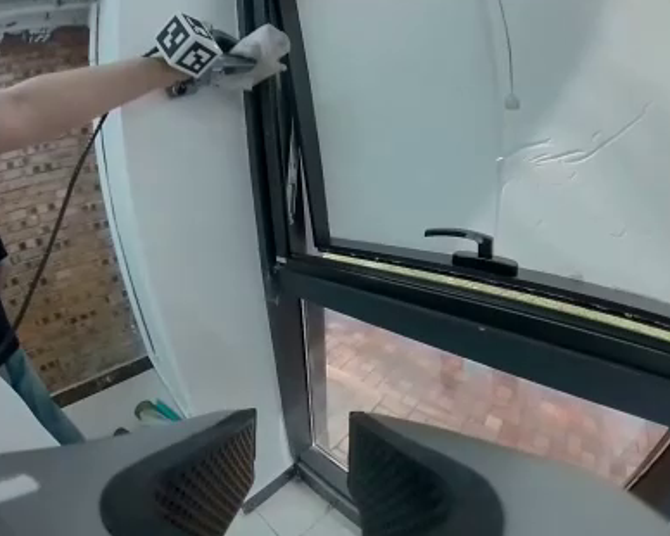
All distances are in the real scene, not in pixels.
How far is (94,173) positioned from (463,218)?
5.438 ft

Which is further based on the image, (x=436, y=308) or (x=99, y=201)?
(x=99, y=201)

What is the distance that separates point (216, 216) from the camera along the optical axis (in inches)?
19.13

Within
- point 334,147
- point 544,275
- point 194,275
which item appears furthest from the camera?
point 334,147

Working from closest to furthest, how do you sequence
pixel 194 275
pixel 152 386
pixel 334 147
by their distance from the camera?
pixel 194 275
pixel 334 147
pixel 152 386

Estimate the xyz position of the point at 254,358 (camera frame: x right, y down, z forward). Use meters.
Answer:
(-0.204, 0.233, 0.621)

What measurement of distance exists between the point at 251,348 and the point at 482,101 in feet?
2.23

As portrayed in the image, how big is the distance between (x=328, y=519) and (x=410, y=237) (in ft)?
3.13

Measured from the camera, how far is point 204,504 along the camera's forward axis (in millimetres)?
65

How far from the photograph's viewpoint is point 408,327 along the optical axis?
398 millimetres

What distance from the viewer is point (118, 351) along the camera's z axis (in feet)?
4.07

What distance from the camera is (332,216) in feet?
1.99

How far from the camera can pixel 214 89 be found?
426mm

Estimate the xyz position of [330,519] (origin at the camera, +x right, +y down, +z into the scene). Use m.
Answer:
(0.007, 0.866, 0.675)

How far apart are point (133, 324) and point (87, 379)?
0.47 m

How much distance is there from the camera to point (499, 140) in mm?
347

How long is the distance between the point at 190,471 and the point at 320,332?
0.71 m

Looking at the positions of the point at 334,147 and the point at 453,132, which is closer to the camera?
the point at 453,132

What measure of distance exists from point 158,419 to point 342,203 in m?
1.24

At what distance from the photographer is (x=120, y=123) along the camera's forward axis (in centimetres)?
31.7

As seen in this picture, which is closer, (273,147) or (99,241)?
(273,147)

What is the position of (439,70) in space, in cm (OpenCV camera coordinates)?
(17.1, -31.6, 35.8)

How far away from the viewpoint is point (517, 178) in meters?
0.35
